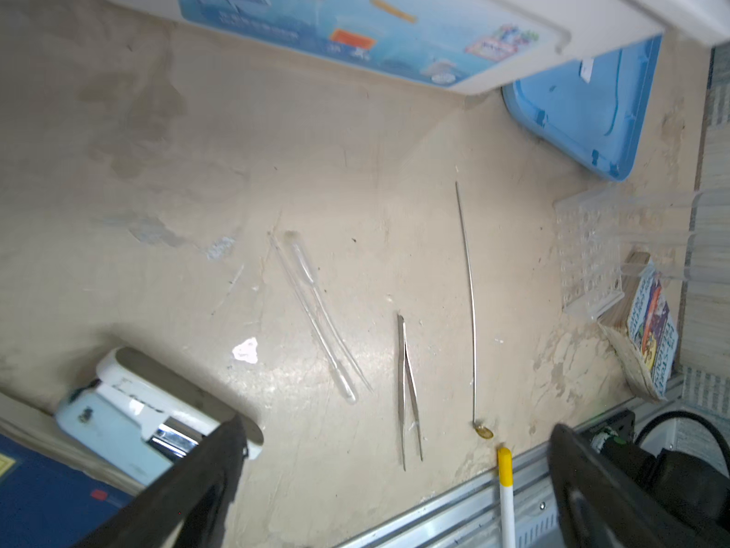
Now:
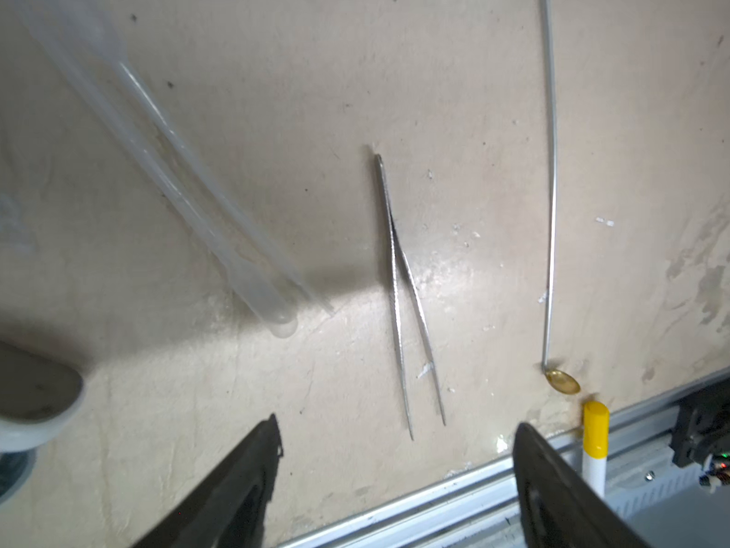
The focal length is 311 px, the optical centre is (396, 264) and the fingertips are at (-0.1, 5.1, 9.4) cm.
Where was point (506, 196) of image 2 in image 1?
[452, 330]
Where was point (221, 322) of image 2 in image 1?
[320, 397]
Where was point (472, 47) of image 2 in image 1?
[438, 269]
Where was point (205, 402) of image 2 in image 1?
[303, 444]
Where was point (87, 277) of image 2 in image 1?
[271, 375]
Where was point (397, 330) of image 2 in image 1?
[402, 401]
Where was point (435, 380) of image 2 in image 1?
[418, 431]
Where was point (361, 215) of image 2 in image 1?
[390, 341]
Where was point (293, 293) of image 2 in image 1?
[357, 381]
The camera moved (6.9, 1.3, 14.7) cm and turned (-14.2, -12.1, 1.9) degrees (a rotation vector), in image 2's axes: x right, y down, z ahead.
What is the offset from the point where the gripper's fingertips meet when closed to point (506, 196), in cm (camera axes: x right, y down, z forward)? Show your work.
Same point in image 1: (452, 330)
Lens distortion: small, but non-square pixels can throw off triangulation
Depth by eye ≈ 15.0 cm
Right of the camera ≈ 5.3 cm
Down from the camera ≈ -3.1 cm
Offset = (right, down, depth) − fingertips = (5.3, -3.1, 15.0) − (-0.1, 5.1, 9.4) = (5.4, -8.2, 5.6) cm
Would the fingertips close on that exact spot? no
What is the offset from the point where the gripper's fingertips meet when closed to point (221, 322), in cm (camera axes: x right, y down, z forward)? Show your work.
Same point in image 1: (320, 397)
Lens distortion: small
Without the rotation = (320, 397) rotated by (14.2, 12.1, -1.9) degrees = (393, 312)
Shift in x = 393 − 221 = 172 px
Pixels from centre = 393 − 396 = -3 px
Depth = (focal length × move right − pixels from centre × move ahead) ÷ shift = (311 × 6.9 − (-3) × 14.7) ÷ 172 = (2145.9 − (-44.1)) ÷ 172 = 2190 ÷ 172 = 12.7 cm
Right of the camera ≈ -7.1 cm
Down from the camera ≈ 2.2 cm
Offset = (right, down, depth) − fingertips = (-7.1, 2.2, 12.7) − (-0.1, 5.1, 9.4) = (-7.0, -2.9, 3.3) cm
Would the fingertips close on that exact spot? no
